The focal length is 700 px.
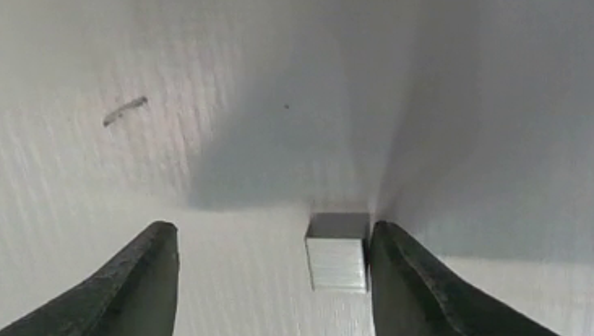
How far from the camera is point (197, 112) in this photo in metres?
0.145

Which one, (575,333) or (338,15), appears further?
(575,333)

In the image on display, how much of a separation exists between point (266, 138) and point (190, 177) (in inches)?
0.84

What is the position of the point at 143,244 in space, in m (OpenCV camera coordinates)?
(-0.028, 0.014, 0.126)

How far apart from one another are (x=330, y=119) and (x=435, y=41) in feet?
0.085

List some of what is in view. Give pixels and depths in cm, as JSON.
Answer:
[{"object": "staples", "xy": [336, 249], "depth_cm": 15.1}]

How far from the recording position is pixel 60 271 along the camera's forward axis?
0.582 feet

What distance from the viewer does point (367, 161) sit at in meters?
0.142

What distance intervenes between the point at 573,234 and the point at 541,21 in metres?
0.046

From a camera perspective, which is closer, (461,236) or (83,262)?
(461,236)

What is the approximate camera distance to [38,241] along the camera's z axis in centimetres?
17.4

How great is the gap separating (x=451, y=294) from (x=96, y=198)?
9.3 centimetres

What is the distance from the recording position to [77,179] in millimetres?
161

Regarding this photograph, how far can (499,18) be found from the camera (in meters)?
0.122

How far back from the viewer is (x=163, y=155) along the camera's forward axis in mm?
152

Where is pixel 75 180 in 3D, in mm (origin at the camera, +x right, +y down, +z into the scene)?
(-52, 3, 161)

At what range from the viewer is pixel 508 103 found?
0.130 metres

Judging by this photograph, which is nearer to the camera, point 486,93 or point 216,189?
point 486,93
